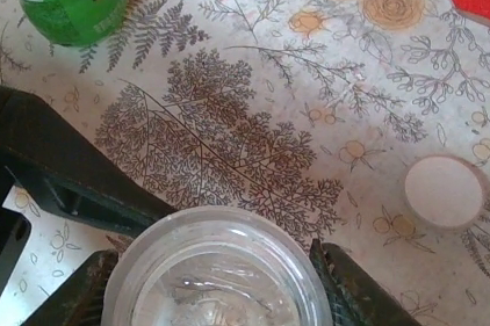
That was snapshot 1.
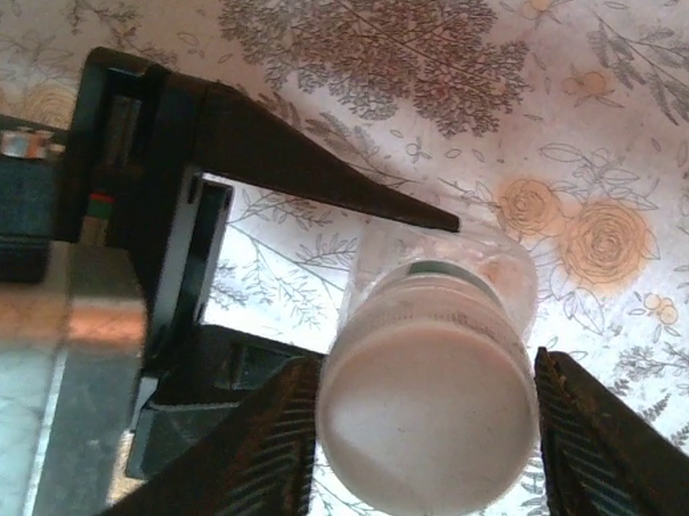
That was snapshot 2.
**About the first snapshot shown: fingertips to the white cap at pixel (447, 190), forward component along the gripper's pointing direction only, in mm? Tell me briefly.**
Approximately 111 mm.

